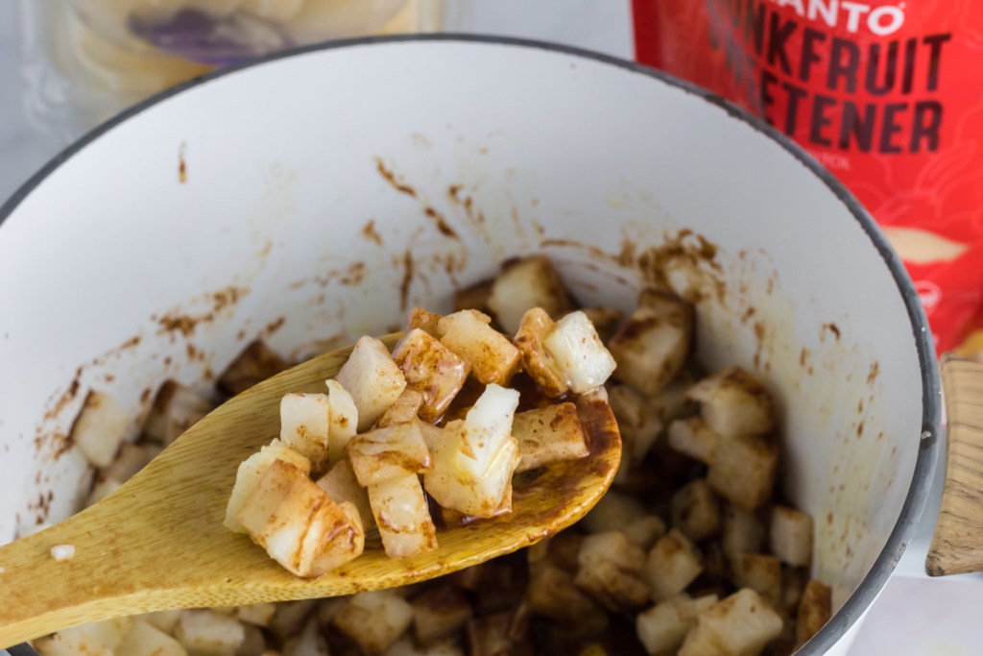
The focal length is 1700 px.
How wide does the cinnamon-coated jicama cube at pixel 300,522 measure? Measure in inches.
0.5 inches
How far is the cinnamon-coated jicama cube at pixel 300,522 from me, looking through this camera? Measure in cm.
25.5 centimeters
